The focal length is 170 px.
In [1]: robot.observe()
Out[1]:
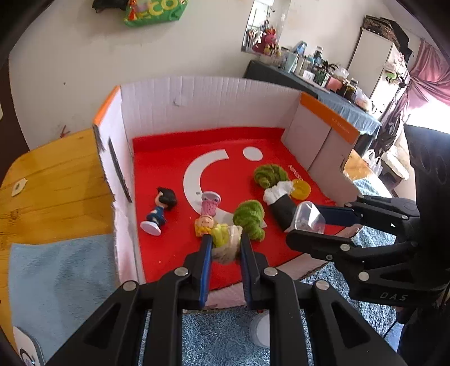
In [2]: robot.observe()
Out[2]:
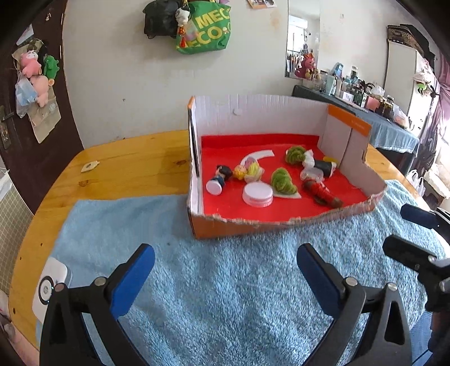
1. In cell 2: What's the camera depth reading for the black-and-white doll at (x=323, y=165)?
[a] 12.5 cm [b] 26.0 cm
[b] 26.0 cm
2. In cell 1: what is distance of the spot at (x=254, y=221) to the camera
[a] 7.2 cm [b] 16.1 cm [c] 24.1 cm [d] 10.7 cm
[b] 16.1 cm
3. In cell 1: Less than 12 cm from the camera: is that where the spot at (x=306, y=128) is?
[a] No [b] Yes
[a] No
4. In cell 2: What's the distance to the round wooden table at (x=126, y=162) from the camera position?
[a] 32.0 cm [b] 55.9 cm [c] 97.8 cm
[a] 32.0 cm
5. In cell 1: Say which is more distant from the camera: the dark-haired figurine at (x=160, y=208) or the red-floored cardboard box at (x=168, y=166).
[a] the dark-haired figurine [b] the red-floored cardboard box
[b] the red-floored cardboard box
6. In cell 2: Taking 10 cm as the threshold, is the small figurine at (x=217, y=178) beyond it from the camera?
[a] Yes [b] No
[a] Yes
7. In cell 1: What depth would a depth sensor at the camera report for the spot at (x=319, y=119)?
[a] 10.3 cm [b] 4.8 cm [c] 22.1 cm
[c] 22.1 cm
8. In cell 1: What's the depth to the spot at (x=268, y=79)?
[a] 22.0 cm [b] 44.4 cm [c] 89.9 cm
[c] 89.9 cm
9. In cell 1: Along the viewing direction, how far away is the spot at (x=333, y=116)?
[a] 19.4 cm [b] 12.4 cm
[a] 19.4 cm
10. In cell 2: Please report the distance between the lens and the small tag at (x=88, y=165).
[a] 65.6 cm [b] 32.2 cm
[b] 32.2 cm
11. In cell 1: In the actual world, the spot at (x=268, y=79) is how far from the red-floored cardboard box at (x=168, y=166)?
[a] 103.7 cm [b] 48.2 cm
[a] 103.7 cm
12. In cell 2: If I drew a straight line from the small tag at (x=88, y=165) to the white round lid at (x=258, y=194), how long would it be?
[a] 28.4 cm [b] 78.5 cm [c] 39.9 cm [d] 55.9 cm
[c] 39.9 cm
